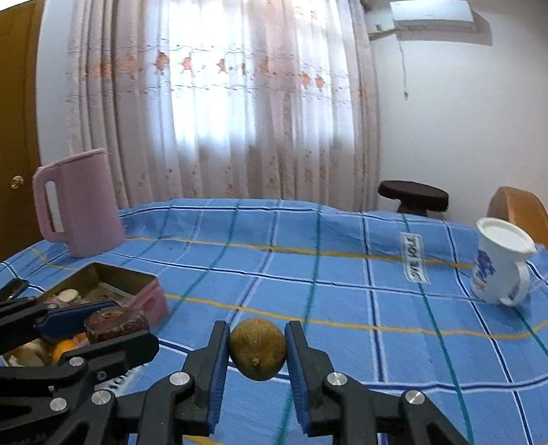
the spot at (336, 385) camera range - 70 millimeters
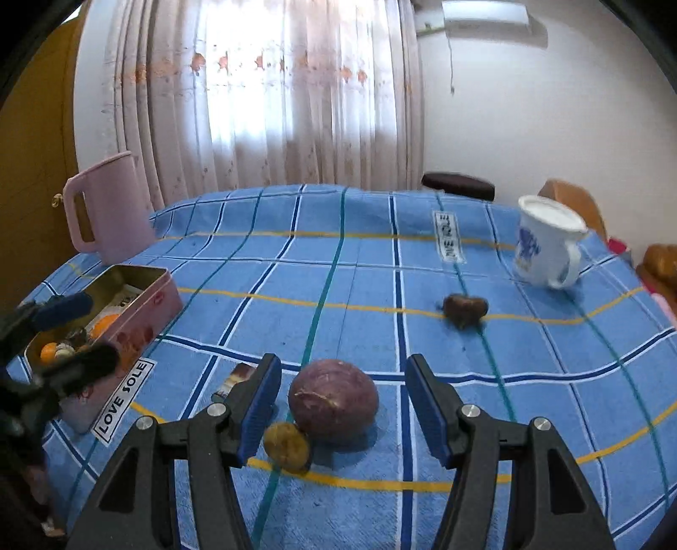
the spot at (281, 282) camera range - 288 millimeters
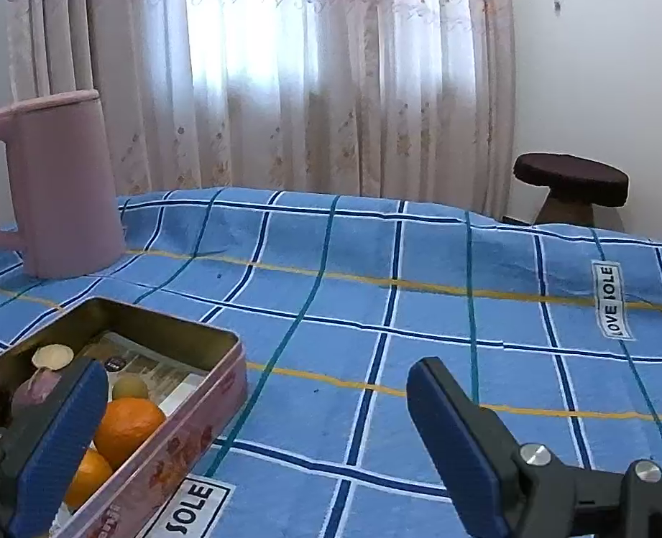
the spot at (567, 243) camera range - 422 millimeters
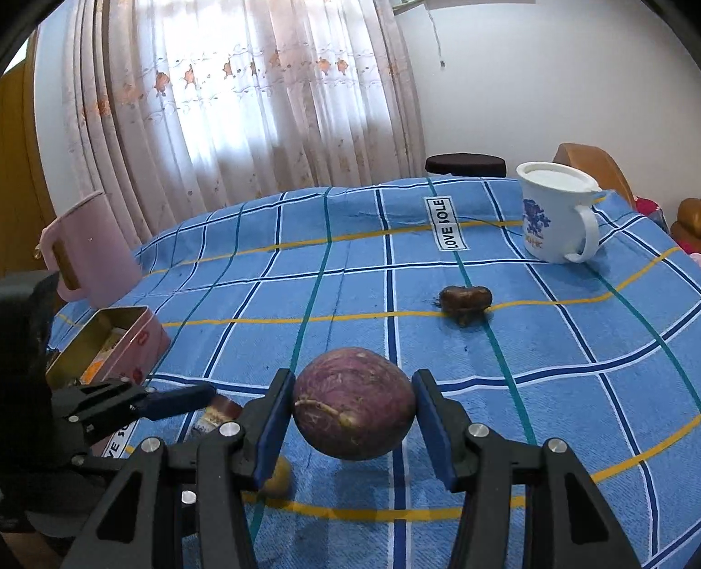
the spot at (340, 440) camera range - 85 millimeters
